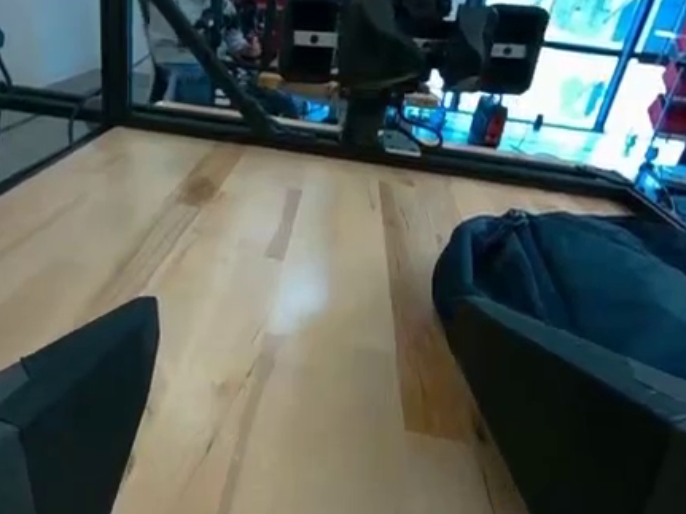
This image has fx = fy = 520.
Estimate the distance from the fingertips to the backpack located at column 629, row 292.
Around 0.271 m.
